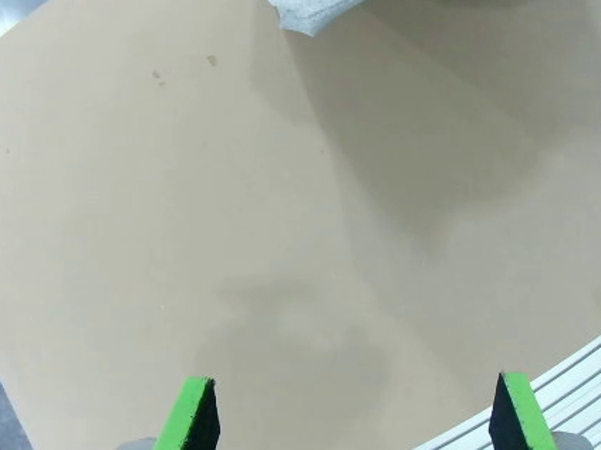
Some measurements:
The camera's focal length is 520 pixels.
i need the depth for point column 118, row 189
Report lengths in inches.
Approx. 18.7 inches

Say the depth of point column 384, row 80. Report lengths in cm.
Approx. 44.8 centimeters

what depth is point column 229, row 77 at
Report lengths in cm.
Approx. 46.6 centimeters

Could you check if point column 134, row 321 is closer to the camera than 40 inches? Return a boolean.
True

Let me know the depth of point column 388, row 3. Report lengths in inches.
Approx. 17.8 inches

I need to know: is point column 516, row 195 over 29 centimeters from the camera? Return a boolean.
True

